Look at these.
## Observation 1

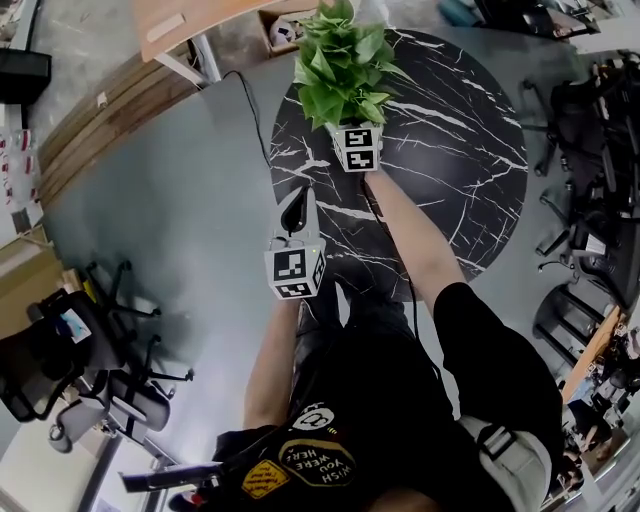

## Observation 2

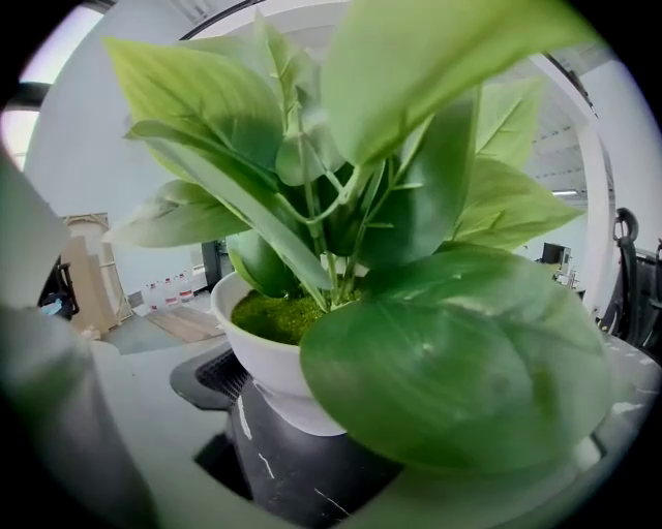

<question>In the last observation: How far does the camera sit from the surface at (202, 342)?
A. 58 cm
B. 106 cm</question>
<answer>B</answer>
